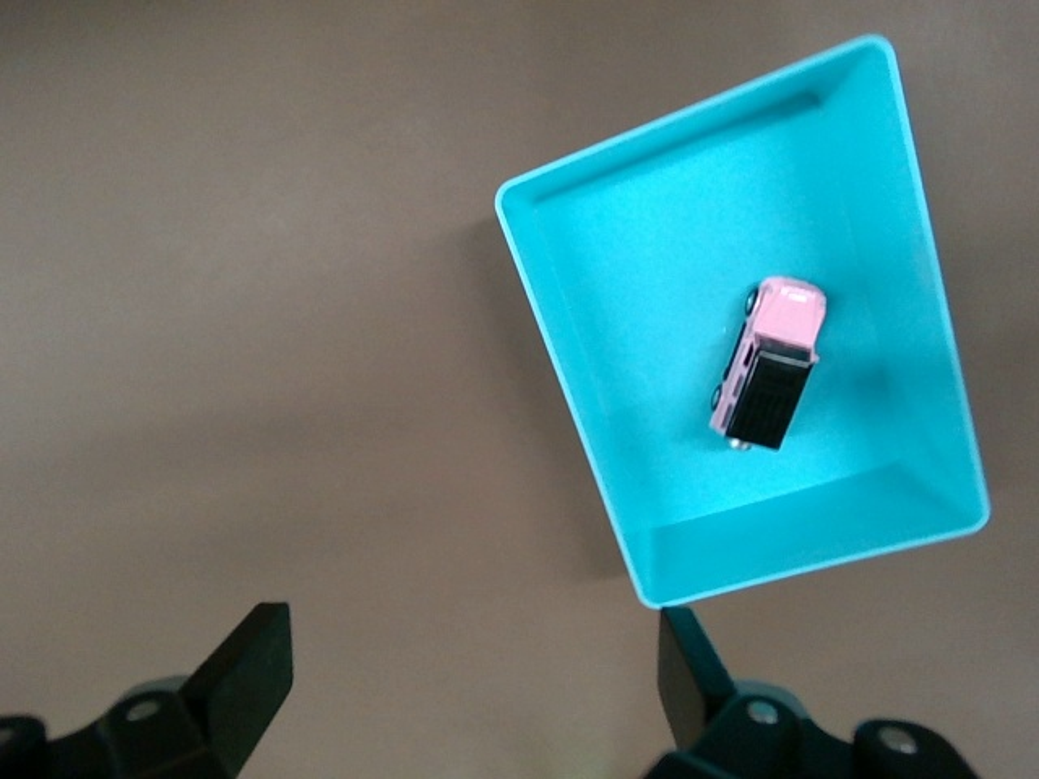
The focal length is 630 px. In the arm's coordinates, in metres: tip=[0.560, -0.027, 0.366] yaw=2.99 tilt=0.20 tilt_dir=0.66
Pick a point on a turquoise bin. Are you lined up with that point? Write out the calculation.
Turquoise bin: pixel (560, 335)
Spot straight below the gripper: (558, 375)
Gap right in the image ≈ -0.001 m
Gap up in the image ≈ 0.020 m
Image right, in the arm's axes = (cos(yaw), sin(yaw)) = (cos(2.99), sin(2.99)) = (-0.989, 0.151)
Image up, in the arm's axes = (-sin(yaw), cos(yaw)) = (-0.151, -0.989)
Move = gap right · image right + gap up · image up = -0.001 · (-0.989, 0.151) + 0.020 · (-0.151, -0.989) = (-0.002, -0.020) m
Goal = tip + move = (0.560, -0.027) + (-0.002, -0.020) = (0.558, -0.047) m
Length of the move = √((-0.002)² + (-0.020)²) = 0.02010 m
Lined up (within 0.02 m)? 0.02010 ≥ 0.02, so no
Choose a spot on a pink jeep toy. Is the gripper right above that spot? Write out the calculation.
Pink jeep toy: pixel (767, 361)
Spot straight below the gripper: (558, 375)
Gap right in the image ≈ 0.146 m
Gap up in the image ≈ 0.004 m
Image right, in the arm's axes = (cos(yaw), sin(yaw)) = (cos(2.99), sin(2.99)) = (-0.989, 0.151)
Image up, in the arm's axes = (-sin(yaw), cos(yaw)) = (-0.151, -0.989)
Move = gap right · image right + gap up · image up = 0.146 · (-0.989, 0.151) + 0.004 · (-0.151, -0.989) = (-0.145, 0.018) m
Goal = tip + move = (0.560, -0.027) + (-0.145, 0.018) = (0.415, -0.009) m
Length of the move = √((-0.145)² + 0.018²) = 0.146 m
Lined up (within 0.02 m)? 0.146 ≥ 0.02, so no
